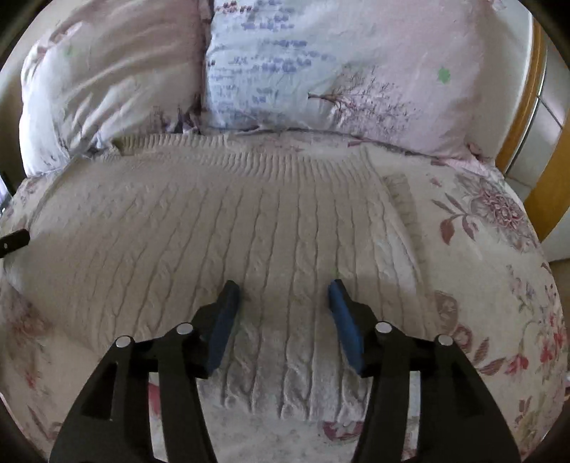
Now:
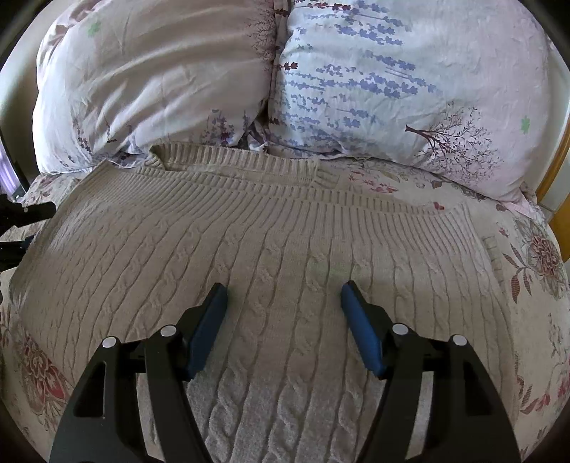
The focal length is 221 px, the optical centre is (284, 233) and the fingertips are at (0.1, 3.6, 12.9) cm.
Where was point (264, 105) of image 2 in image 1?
[198, 98]
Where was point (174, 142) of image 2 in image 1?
[127, 134]
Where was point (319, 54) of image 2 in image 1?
[230, 50]
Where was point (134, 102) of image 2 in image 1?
[99, 107]
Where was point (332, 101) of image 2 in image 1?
[241, 85]
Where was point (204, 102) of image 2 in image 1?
[148, 101]
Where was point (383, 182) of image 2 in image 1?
[292, 145]
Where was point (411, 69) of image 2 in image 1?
[303, 45]
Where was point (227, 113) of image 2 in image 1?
[164, 107]
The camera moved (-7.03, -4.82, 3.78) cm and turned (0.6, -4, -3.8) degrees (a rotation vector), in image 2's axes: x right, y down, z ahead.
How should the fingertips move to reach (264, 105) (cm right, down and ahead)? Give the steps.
In image 1: (198, 98)
Lens distortion: too large to triangulate
Estimated depth ≈ 22.1 cm
Right of the camera ≈ -2.3 cm
Down from the camera ≈ -14.5 cm
From the fingertips = (right, down, depth) - fingertips = (-2.3, -14.5, 22.1) - (0.1, 3.6, 12.9) = (-2.4, -18.1, 9.2) cm
Would the fingertips close on that exact spot? no
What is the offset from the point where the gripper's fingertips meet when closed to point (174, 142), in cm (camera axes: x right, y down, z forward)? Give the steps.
In image 1: (127, 134)
Lens distortion: too large to triangulate
Estimated depth ≈ 19.6 cm
Right of the camera ≈ -11.6 cm
Down from the camera ≈ -9.5 cm
From the fingertips = (right, down, depth) - fingertips = (-11.6, -9.5, 19.6) - (0.1, 3.6, 12.9) = (-11.7, -13.1, 6.7) cm
Would the fingertips close on that exact spot? no
